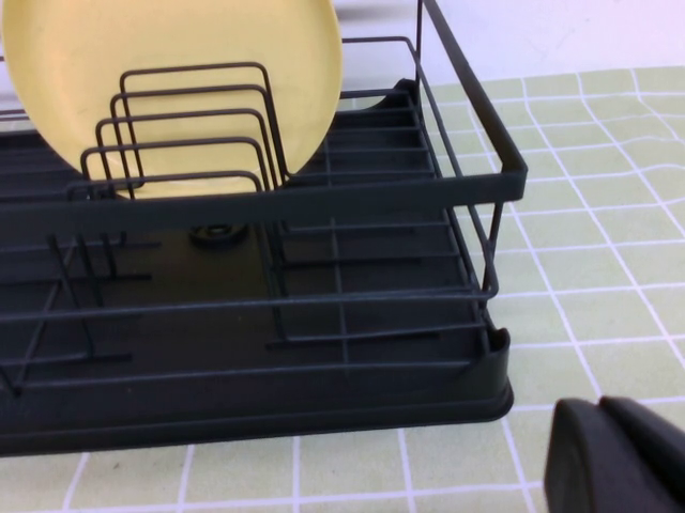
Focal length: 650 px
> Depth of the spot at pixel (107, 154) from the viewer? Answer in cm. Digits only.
41.7
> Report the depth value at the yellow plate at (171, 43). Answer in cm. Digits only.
40.4
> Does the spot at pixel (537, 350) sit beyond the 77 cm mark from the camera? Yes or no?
No.
